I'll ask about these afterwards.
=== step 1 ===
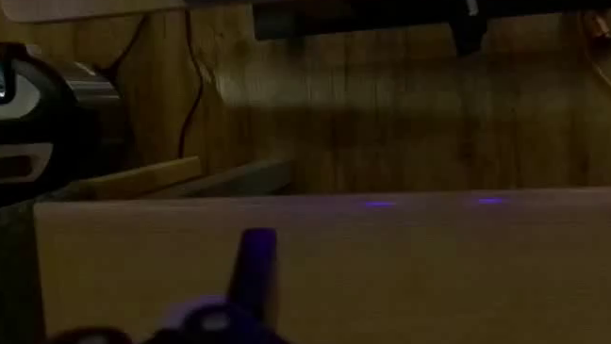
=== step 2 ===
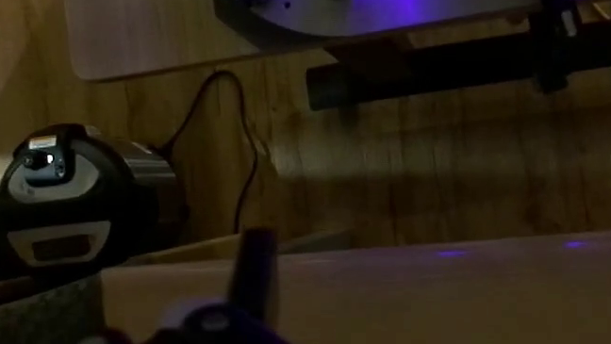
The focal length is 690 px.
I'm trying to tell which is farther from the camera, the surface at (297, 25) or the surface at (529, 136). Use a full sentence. Of the surface at (297, 25) and the surface at (529, 136), the camera is farther from the surface at (529, 136).
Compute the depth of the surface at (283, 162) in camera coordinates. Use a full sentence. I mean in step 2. Seen from the camera, the surface at (283, 162) lies at a depth of 1.38 meters.
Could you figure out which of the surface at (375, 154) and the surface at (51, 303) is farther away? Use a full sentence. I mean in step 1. Comparing the surface at (51, 303) and the surface at (375, 154), the more distant object is the surface at (375, 154).
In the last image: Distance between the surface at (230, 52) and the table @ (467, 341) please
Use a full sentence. The real-world distance between the surface at (230, 52) and the table @ (467, 341) is approximately 0.29 meters.
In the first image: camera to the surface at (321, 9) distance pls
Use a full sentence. The camera sees the surface at (321, 9) at a depth of 1.21 meters.
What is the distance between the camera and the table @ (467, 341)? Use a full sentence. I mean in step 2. The camera is separated from the table @ (467, 341) by 0.53 meters.
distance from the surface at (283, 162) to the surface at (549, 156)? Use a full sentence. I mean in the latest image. The surface at (549, 156) lies at a distance from the surface at (283, 162) of about 0.51 meters.
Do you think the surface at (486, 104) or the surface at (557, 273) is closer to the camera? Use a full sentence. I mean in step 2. Comparing how far the surface at (486, 104) and the surface at (557, 273) are from the camera, the nearer is the surface at (557, 273).
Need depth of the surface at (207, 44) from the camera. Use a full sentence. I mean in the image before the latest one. From the lens, the surface at (207, 44) is about 1.41 meters away.
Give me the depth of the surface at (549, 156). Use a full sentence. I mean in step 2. The surface at (549, 156) is at a depth of 1.26 meters.
